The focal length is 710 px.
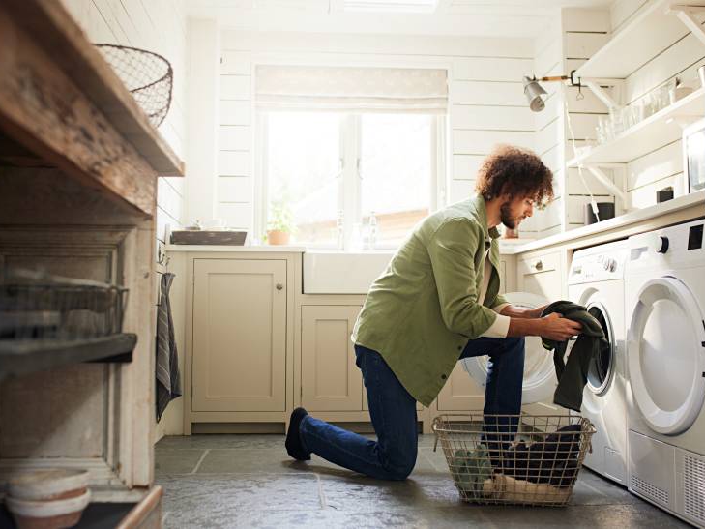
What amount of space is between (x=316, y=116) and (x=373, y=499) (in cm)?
272

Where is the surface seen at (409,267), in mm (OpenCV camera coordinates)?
(191, 10, 2363)

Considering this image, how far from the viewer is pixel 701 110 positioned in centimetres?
267

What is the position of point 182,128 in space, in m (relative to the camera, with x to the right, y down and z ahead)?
(-0.92, -0.74, 3.86)

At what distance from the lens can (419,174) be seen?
173 inches

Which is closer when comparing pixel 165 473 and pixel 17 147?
pixel 17 147

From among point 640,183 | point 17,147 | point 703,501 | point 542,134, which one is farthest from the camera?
point 542,134

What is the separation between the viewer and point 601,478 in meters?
2.50

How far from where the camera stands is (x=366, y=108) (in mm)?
4238

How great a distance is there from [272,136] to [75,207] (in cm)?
301

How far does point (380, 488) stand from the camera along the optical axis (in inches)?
91.1

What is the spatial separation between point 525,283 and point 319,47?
1.88 metres

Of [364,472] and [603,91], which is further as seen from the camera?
[603,91]

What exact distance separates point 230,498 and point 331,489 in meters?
0.32

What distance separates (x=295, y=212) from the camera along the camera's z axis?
4.27 metres

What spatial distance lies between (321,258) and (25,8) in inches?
111

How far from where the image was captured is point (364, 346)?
2.36 m

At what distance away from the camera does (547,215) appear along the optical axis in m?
4.08

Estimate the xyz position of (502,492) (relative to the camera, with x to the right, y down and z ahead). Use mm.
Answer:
(447, 681, 2101)

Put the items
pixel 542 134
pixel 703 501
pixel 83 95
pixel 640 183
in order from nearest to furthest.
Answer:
pixel 83 95 < pixel 703 501 < pixel 640 183 < pixel 542 134

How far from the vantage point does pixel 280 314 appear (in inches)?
139

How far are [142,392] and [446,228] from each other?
1155 mm
